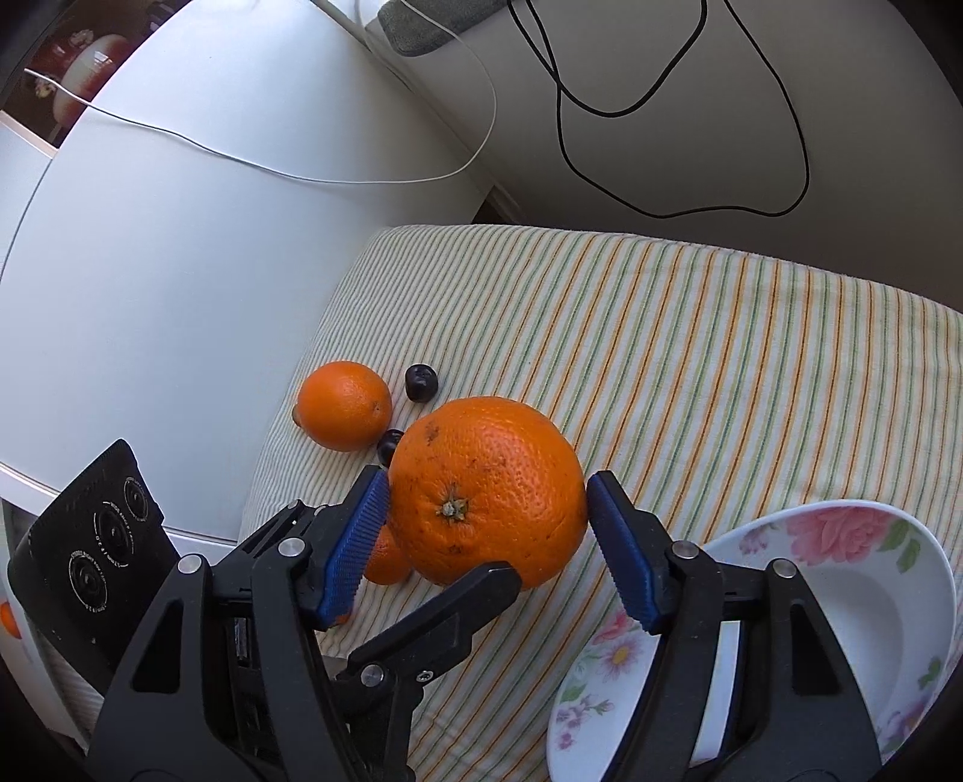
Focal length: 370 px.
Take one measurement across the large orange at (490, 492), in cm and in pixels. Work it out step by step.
True size ≈ 6.2 cm
Endpoints: (389, 490), (585, 495)
Apparent size = √((585 - 389)² + (495 - 490)²) = 196 px
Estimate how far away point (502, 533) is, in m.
0.098
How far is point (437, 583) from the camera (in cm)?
10.8
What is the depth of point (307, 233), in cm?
34.8
